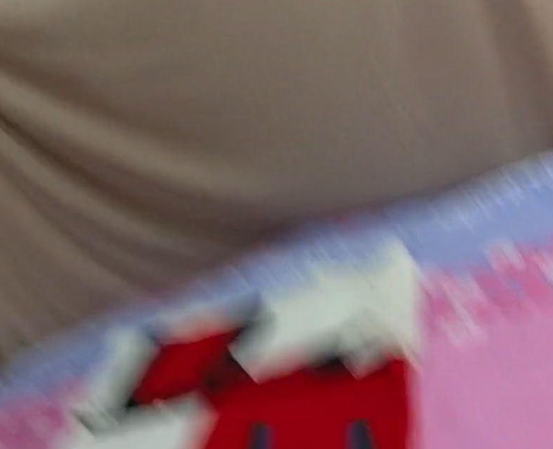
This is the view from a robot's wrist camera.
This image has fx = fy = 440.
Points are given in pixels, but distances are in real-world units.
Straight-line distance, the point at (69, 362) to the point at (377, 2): 69.8 cm.
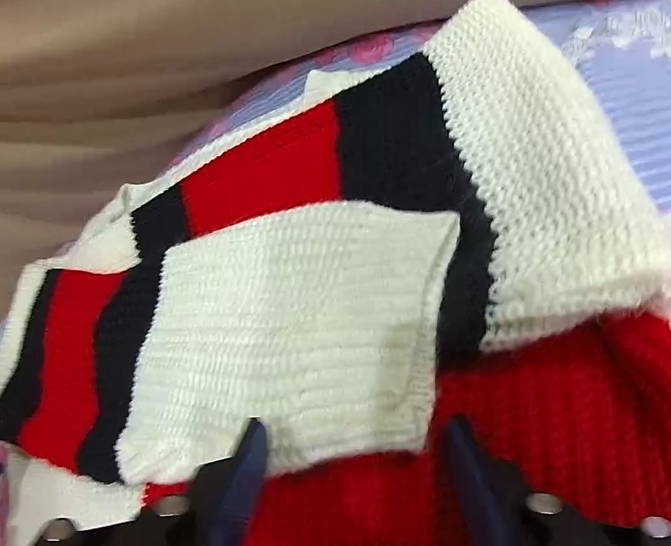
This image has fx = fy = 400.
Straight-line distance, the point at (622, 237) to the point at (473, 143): 7.0 cm.
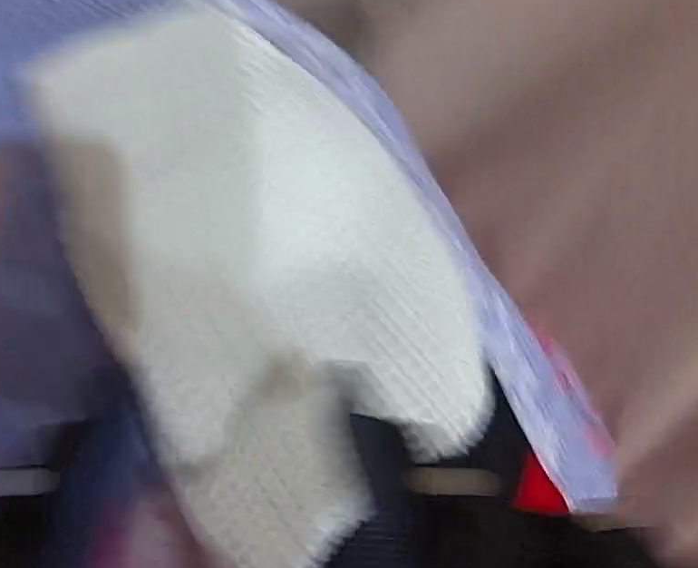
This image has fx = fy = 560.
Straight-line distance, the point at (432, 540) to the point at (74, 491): 5.8 cm.
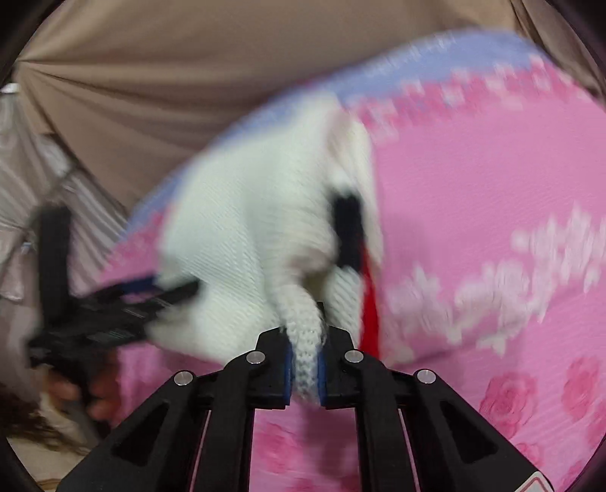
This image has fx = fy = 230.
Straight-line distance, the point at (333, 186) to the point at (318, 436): 15.5 cm.
